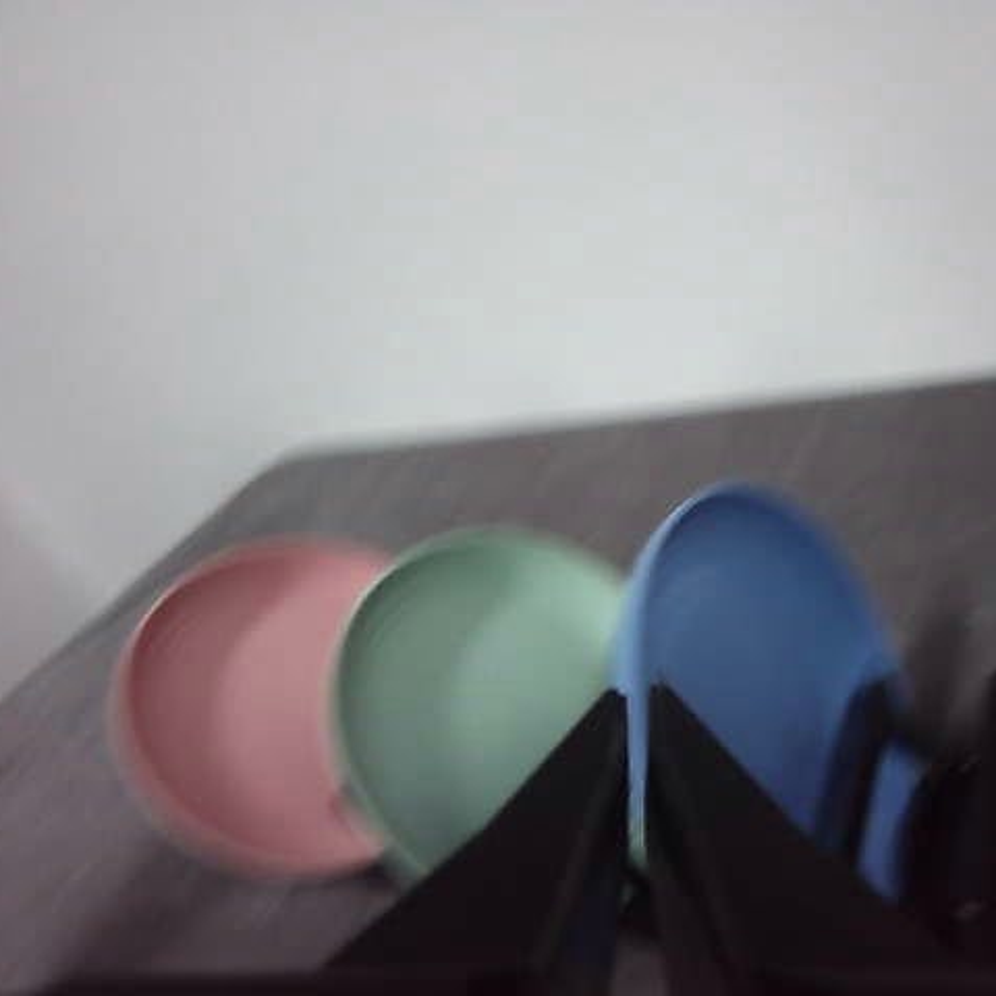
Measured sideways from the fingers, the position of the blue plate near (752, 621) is 50 mm right.
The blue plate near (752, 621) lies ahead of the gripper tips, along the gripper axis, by 247 mm.
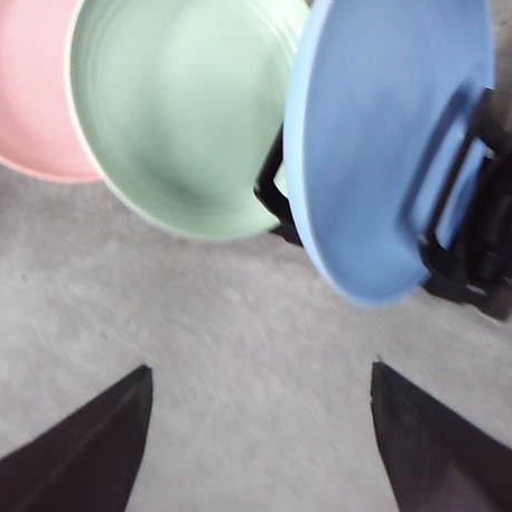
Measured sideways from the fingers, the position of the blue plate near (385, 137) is 76 mm right.
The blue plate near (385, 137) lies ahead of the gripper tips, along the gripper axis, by 205 mm.
